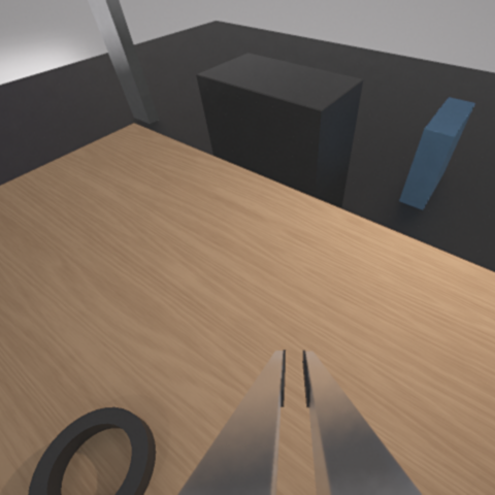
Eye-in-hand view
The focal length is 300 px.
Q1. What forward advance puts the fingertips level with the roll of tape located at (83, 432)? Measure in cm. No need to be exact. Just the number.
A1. 17

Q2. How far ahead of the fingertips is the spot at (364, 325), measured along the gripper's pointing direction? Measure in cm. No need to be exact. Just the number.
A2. 28

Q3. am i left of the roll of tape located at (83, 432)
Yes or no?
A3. No

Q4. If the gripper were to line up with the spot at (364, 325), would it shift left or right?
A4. right

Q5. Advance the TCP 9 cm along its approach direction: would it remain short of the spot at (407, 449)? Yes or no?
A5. Yes

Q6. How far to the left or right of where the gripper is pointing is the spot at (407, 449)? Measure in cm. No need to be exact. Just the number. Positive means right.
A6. 13

